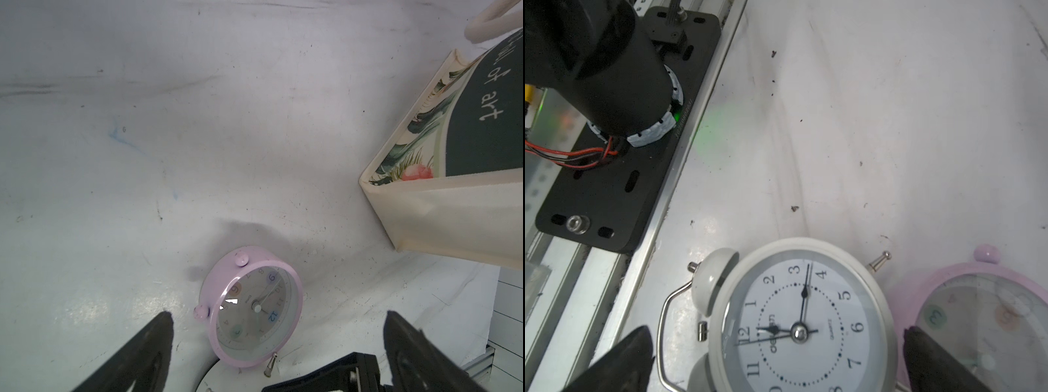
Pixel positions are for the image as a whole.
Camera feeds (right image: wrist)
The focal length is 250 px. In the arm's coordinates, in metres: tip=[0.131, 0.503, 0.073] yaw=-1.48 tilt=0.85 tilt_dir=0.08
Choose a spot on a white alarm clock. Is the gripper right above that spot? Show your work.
White alarm clock: at (817, 306)
Going straight down, the gripper lands at: (780, 336)
Offset right in the image ~ 0.016 m
Offset up in the image ~ 0.012 m
Image right, in the arm's axes = (cos(yaw), sin(yaw)) = (cos(-1.48), sin(-1.48)) = (0.091, -0.996)
Image up, in the arm's axes = (-sin(yaw), cos(yaw)) = (0.996, 0.091)
Move = offset right * image right + offset up * image up = 0.016 * (0.091, -0.996) + 0.012 * (0.996, 0.091) = (0.013, -0.015) m
Goal = tip + move = (0.131, 0.503) + (0.013, -0.015) = (0.144, 0.488) m
Length of the move = sqrt(0.013**2 + (-0.015)**2) = 0.01985 m
Lined up (within 0.02 m)? 0.01985 < 0.02, so yes
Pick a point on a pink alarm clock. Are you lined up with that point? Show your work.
Pink alarm clock: at (1002, 333)
Going straight down, the gripper lands at: (780, 336)
Offset right in the image ~ 0.111 m
Offset up in the image ~ 0.000 m
Image right, in the arm's axes = (cos(yaw), sin(yaw)) = (cos(-1.48), sin(-1.48)) = (0.091, -0.996)
Image up, in the arm's axes = (-sin(yaw), cos(yaw)) = (0.996, 0.091)
Move = offset right * image right + offset up * image up = 0.111 * (0.091, -0.996) + 0.000 * (0.996, 0.091) = (0.010, -0.111) m
Goal = tip + move = (0.131, 0.503) + (0.010, -0.111) = (0.141, 0.392) m
Length of the move = sqrt(0.010**2 + (-0.111)**2) = 0.111 m
Lined up (within 0.02 m)? 0.111 >= 0.02, so no
